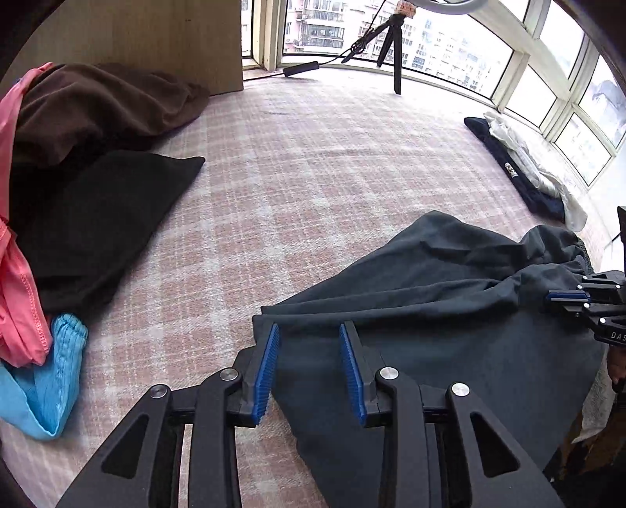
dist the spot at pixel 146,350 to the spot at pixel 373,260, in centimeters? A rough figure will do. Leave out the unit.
16
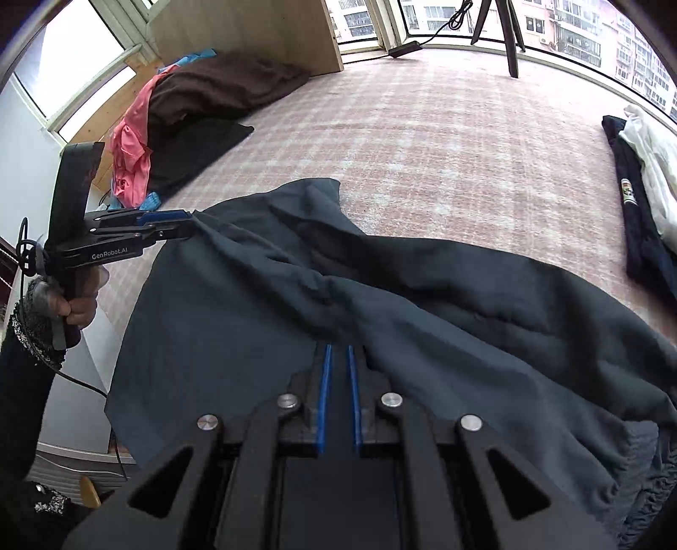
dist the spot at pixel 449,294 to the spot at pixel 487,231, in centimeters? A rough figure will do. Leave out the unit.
6
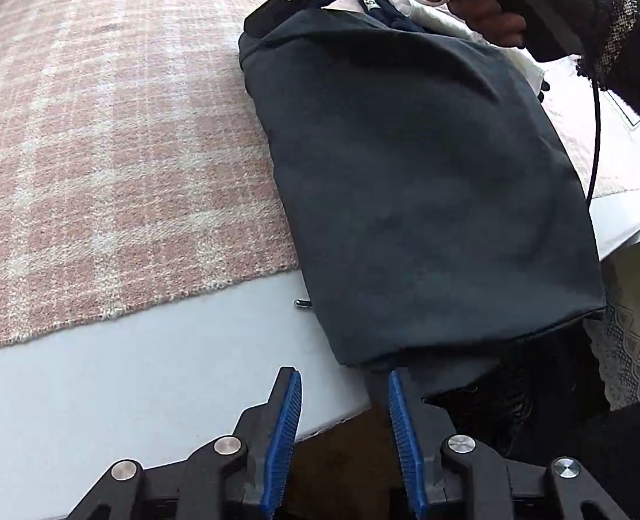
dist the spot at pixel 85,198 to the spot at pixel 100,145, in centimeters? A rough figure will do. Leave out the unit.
4
